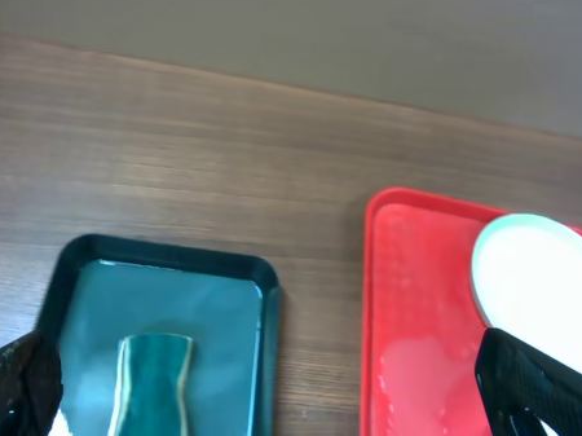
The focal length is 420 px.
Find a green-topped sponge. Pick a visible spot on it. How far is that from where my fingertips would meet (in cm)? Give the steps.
Where the fingertips would meet: pixel (264, 353), depth ≈ 9.5 cm
Green-topped sponge: pixel (154, 353), depth ≈ 32.7 cm
Ahead = object depth − fingertip depth = 32.7 − 9.5 = 23.2 cm
Right of the fingertips ≈ -8.8 cm
Down from the fingertips ≈ 8.3 cm
Total distance = √(ahead² + right² + down²) = √(23.2² + (-8.8)² + 8.3²) = 26.2 cm
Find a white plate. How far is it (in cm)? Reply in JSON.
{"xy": [550, 291], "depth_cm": 44.9}
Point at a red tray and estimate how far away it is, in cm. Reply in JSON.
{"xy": [424, 326], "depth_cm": 40.7}
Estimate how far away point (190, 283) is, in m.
0.386
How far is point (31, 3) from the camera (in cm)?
46.9
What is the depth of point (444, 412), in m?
0.369
